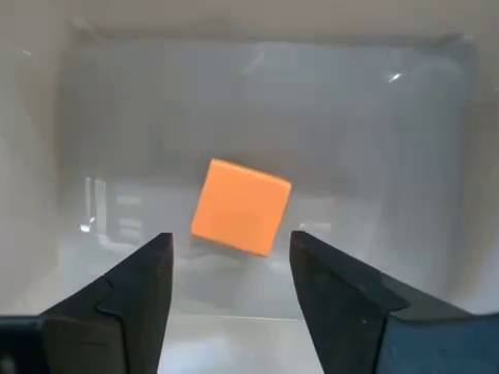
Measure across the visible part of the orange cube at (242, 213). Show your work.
True span ≈ 3.2 cm
Edges: (198, 199), (278, 225)
Span in pixels = √((278 − 198)² + (225 − 199)²) = 84 px
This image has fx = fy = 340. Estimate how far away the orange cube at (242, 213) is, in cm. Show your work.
Depth = focal length × true span / span in pixels = 340 × 3.2 / 84 = 13.0 cm
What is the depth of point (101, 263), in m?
0.166
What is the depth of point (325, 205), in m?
0.160
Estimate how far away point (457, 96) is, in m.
0.144
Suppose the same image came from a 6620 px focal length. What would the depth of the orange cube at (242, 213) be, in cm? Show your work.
Depth = focal length × true span / span in pixels = 6620 × 3.2 / 84 = 252.2 cm
